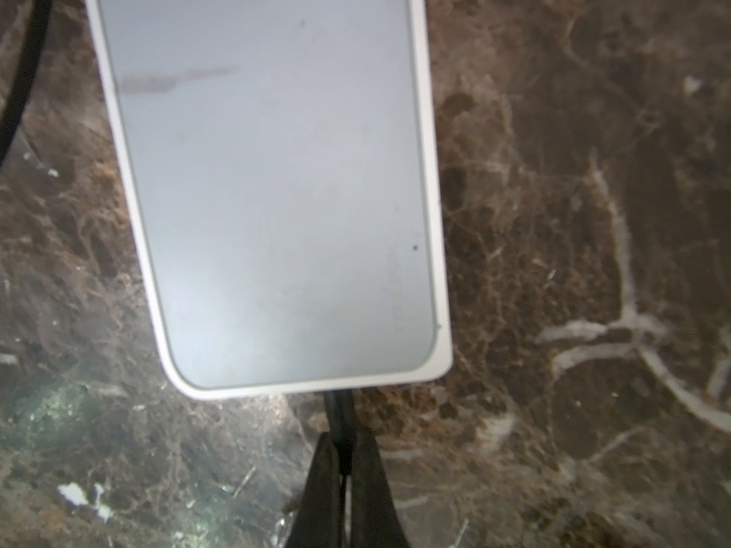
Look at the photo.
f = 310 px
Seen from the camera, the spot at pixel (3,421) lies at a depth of 10.1 cm.
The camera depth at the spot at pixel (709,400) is 9.5 cm.
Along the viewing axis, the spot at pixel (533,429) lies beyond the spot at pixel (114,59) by 2.8 cm.
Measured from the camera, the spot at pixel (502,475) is 9.9 cm away.
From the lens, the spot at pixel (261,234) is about 7.2 cm away.
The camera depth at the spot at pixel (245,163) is 7.2 cm.
